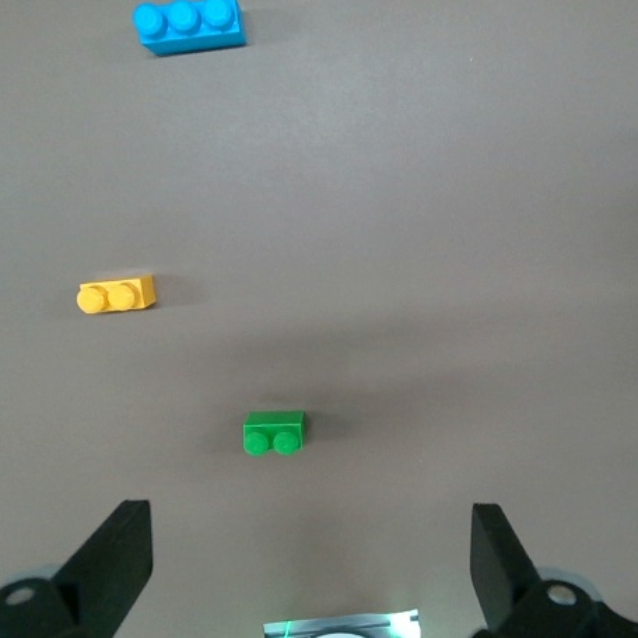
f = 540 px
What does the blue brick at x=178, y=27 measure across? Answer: around 45 mm
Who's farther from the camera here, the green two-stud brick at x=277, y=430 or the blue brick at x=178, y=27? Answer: the green two-stud brick
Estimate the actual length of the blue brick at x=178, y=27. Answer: around 96 mm
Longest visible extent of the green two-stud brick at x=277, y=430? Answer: around 63 mm
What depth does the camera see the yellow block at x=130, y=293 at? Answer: around 538 mm
